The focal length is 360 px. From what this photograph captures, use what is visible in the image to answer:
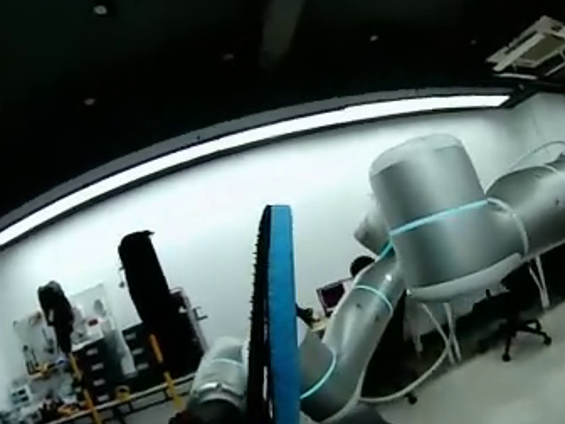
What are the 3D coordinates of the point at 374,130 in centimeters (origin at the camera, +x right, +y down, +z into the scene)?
(98.1, -92.9, 377.1)

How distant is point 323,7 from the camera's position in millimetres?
2756

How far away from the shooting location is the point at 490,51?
11.221 feet

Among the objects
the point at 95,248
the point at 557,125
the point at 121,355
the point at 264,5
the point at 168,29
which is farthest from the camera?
the point at 557,125

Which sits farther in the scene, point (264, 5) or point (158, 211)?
point (158, 211)

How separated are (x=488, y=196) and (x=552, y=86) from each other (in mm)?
4957

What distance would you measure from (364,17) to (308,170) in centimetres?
166.7

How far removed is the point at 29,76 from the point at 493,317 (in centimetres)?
438.3

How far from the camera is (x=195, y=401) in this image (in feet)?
1.322

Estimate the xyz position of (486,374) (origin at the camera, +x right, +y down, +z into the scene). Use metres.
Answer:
(1.580, 1.158, 2.182)

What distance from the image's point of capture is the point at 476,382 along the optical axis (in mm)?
2135

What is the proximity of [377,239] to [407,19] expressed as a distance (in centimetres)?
339.3

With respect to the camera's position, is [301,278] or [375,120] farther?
[375,120]

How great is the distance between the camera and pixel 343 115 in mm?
3398

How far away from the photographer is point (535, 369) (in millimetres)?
1899

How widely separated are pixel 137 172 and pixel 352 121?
2.191m

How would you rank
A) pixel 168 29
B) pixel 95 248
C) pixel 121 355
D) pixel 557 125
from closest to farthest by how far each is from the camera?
1. pixel 168 29
2. pixel 121 355
3. pixel 95 248
4. pixel 557 125

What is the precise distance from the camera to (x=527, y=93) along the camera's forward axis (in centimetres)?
368.0

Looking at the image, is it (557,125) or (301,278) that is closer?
(301,278)

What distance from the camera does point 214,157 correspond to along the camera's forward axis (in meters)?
3.436

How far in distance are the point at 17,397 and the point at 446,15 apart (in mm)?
5724

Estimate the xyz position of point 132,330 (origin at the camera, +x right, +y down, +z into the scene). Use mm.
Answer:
(-1221, 893, 2552)

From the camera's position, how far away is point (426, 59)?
361.7cm
